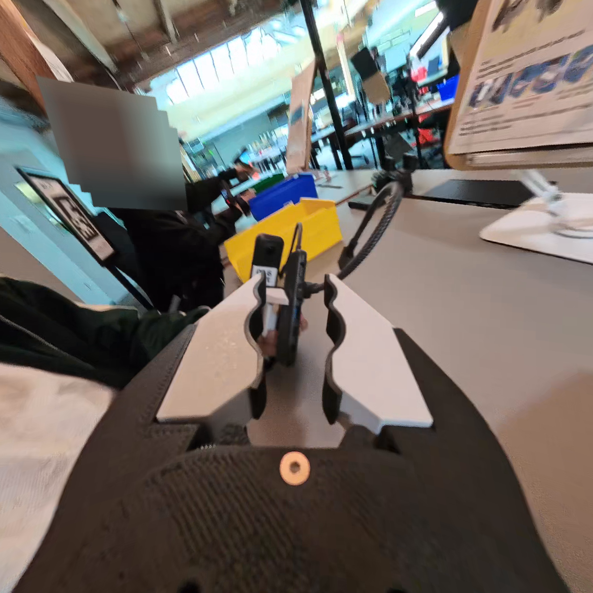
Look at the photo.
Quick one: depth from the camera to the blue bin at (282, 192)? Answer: 39.7 in
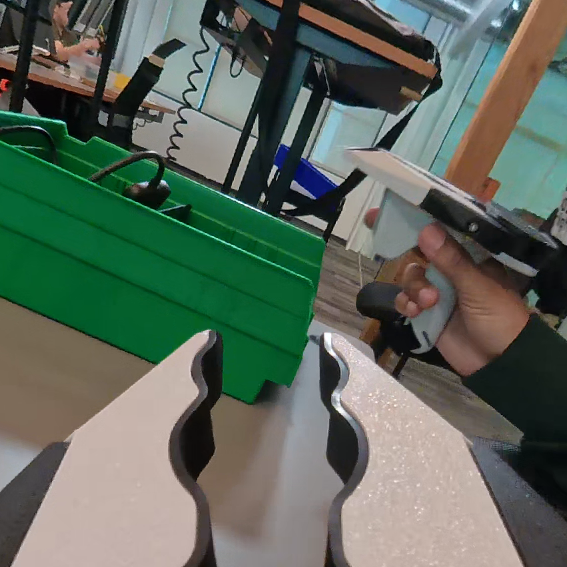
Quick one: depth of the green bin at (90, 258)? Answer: 14.1 in
